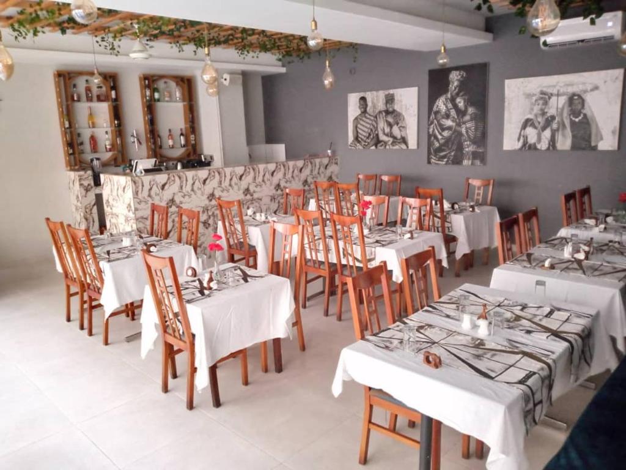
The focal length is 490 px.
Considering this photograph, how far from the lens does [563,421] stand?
108 inches

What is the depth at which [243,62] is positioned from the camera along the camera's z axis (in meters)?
8.27

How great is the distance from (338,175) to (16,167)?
4.77 metres

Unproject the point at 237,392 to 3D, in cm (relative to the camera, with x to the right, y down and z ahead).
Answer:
(-50, 105, 323)

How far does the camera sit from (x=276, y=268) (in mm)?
5176

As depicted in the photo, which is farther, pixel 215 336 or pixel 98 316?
pixel 98 316

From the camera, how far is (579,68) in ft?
18.4

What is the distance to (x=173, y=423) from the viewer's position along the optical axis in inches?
114

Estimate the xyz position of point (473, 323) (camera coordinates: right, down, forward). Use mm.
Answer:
(755, 415, 2281)

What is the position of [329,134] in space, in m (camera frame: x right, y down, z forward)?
(0.28, -1.75, 8.45)

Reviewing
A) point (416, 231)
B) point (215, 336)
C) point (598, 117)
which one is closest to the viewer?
point (215, 336)

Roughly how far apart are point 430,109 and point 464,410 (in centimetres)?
587

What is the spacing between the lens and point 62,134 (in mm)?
6887

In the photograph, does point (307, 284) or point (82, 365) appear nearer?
point (82, 365)

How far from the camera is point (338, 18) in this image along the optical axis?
4582 mm

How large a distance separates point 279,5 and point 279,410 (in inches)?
124

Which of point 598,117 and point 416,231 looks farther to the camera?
point 598,117

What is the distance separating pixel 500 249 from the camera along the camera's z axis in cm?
342

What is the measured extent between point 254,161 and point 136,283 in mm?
5515

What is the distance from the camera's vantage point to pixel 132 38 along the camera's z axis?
6.84 metres

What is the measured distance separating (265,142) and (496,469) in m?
8.57

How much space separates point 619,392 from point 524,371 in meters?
0.51

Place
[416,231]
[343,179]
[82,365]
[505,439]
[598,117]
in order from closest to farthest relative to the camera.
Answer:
[505,439], [82,365], [416,231], [598,117], [343,179]
